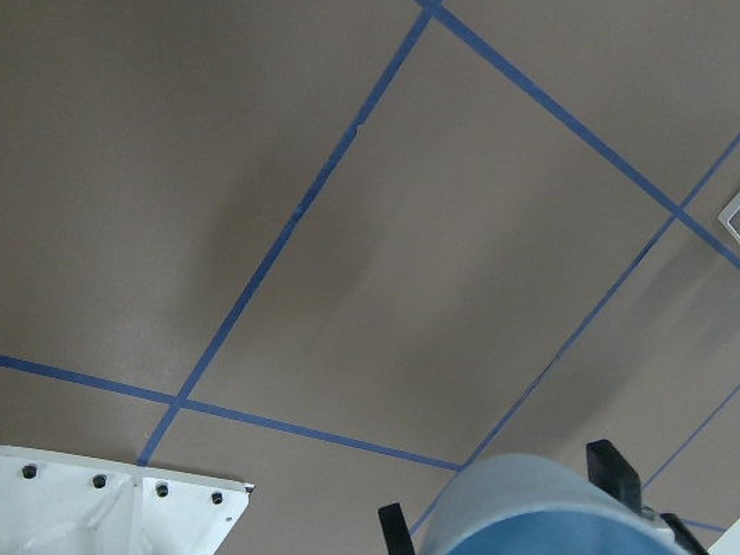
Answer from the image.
I'm trying to figure out if the spot at (662, 496) or the spot at (697, 265) is closer to the camera. Which? the spot at (697, 265)
I'm trying to figure out if the spot at (719, 271) or the spot at (415, 29) is closer to the camera. Which? the spot at (415, 29)
what is distance of the spot at (468, 49) to the camera
A rough figure will do. around 51 cm
Checking: how far is the spot at (24, 380) from my camera right now? A rough figure will do. around 51 cm
How far off is the spot at (432, 90) from whoever took this picture? A rough figure will do. around 52 cm
